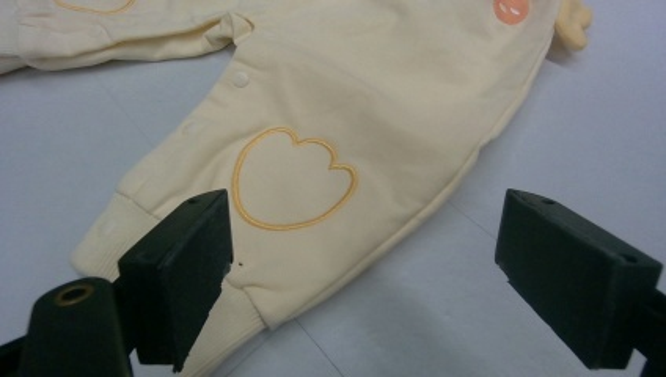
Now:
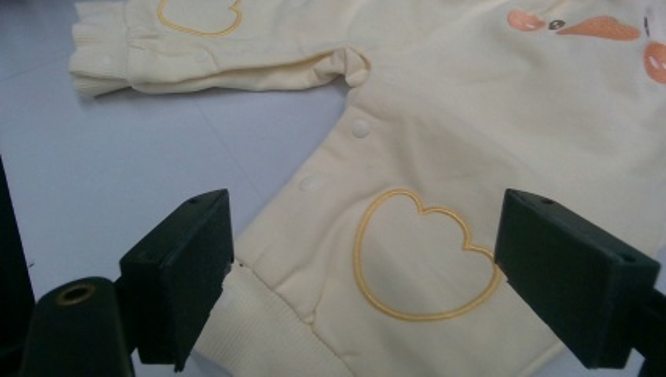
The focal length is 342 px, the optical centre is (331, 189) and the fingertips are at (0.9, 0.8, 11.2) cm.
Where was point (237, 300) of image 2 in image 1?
[118, 227]
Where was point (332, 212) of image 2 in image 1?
[211, 149]
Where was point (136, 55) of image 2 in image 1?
[26, 32]
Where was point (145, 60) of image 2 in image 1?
[36, 36]
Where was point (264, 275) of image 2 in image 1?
[143, 203]
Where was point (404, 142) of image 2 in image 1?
[280, 87]
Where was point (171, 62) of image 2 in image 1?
[65, 37]
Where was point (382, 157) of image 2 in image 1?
[261, 102]
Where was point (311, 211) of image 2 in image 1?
[191, 149]
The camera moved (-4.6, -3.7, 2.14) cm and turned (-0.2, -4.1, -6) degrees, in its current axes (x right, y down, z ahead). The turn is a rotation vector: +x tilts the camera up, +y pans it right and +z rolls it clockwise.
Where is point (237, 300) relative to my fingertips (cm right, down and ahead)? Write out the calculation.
In image 1: (118, 227)
Lens distortion: small
With the camera's turn undone = (118, 227) rotated by (0.2, 4.1, 6) degrees = (148, 204)
Parallax in y = 204 - 300 = -96 px
Pixels from centre = 204 - 189 = 15 px
Depth = (focal length × move down - pixels from centre × move ahead) / parallax = (342 × (-3.7) - 15 × 2.14) / (-96) = (-1265.4 - 32.1) / (-96) = -1297.5 / (-96) = 13.5 cm
Right of the camera = (x - centre x) × depth / focal length = (237 - 331) × 13.5 / 342 = -3.7 cm
Down from the camera = (y - centre y) × depth / focal length = (300 - 189) × 13.5 / 342 = 4.4 cm
Offset = (right, down, depth) - fingertips = (-3.7, 4.4, 13.5) - (0.9, 0.8, 11.2) = (-4.6, 3.6, 2.3) cm
Between the fingers? no
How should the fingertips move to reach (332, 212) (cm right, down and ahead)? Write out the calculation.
In image 1: (211, 149)
Lens distortion: small
With the camera's turn undone = (211, 149) rotated by (0.2, 4.1, 6) degrees = (243, 138)
Parallax in x = 243 - 332 = -89 px
Pixels from centre = 243 - 331 = -88 px
Depth = (focal length × move right - pixels from centre × move ahead) / parallax = (342 × (-4.6) - (-88) × 2.14) / (-89) = (-1573.2 - (-188.32)) / (-89) = -1384.88 / (-89) = 15.6 cm
Right of the camera = (x - centre x) × depth / focal length = (332 - 331) × 15.6 / 342 = 0.0 cm
Down from the camera = (y - centre y) × depth / focal length = (212 - 189) × 15.6 / 342 = 1.0 cm
Offset = (right, down, depth) - fingertips = (0.0, 1.0, 15.6) - (0.9, 0.8, 11.2) = (-0.9, 0.2, 4.4) cm
Between the fingers? no
